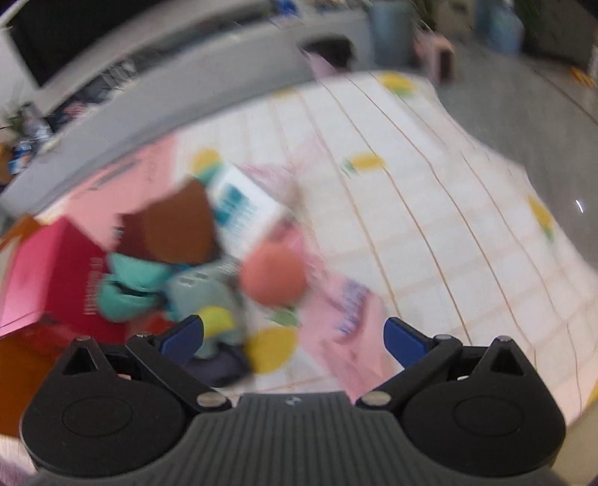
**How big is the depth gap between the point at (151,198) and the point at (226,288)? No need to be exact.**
about 13 cm

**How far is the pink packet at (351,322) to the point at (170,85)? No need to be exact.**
about 159 cm

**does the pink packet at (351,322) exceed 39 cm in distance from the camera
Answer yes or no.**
no

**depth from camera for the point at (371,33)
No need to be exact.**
about 114 cm

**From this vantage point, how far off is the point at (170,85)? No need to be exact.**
about 124 cm

